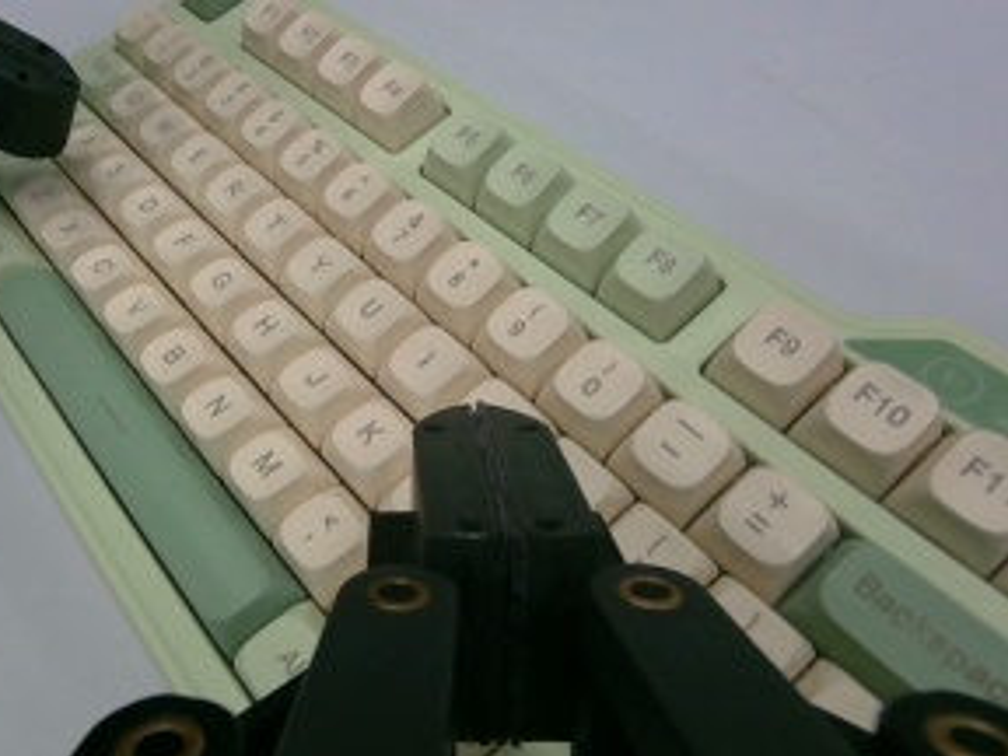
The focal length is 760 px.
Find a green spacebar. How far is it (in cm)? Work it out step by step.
Pixel: (225, 568)
Edges: (105, 476), (174, 427)
Apparent size = √((174 - 105)² + (476 - 427)²) = 85 px
Real size ≈ 1.7 cm
Depth = focal length × real size / apparent size = 760 × 1.7 / 85 = 15.2 cm
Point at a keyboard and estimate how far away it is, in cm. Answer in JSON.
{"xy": [309, 257], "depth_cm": 17.5}
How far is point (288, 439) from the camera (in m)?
0.15
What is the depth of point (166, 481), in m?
0.15
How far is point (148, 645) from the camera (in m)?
0.14
